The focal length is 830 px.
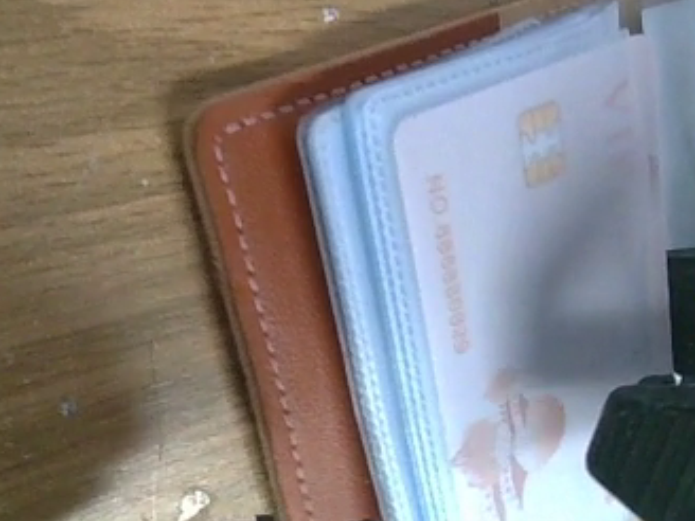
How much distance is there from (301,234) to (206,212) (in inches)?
0.51

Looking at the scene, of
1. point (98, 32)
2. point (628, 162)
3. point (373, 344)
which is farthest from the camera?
point (628, 162)

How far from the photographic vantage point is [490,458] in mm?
129

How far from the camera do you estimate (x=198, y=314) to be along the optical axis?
10.8 centimetres

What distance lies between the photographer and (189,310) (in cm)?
10.7

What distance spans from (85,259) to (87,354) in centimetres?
1.2

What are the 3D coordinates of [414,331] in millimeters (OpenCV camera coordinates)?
(9, 10, 116)

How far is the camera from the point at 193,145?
10.2 cm

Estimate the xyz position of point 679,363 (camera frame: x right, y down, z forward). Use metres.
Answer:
(0.062, 0.019, 0.158)

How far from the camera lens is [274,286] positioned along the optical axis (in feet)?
0.356

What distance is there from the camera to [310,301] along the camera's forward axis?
0.112 m

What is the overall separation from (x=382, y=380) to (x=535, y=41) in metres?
0.055

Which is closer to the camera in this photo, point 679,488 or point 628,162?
point 679,488

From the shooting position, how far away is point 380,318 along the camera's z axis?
114mm

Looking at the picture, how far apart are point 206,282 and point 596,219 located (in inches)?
2.57

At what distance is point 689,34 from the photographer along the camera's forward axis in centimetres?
15.2

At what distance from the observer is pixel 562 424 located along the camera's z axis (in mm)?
139

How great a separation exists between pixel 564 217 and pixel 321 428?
0.165ft

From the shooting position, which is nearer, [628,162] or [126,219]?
[126,219]

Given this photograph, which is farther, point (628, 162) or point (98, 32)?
point (628, 162)

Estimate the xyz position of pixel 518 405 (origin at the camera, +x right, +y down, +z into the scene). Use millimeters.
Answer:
(26, 23, 131)

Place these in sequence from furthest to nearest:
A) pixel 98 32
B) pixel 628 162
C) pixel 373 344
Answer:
pixel 628 162, pixel 373 344, pixel 98 32

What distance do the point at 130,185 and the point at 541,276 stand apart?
0.065m
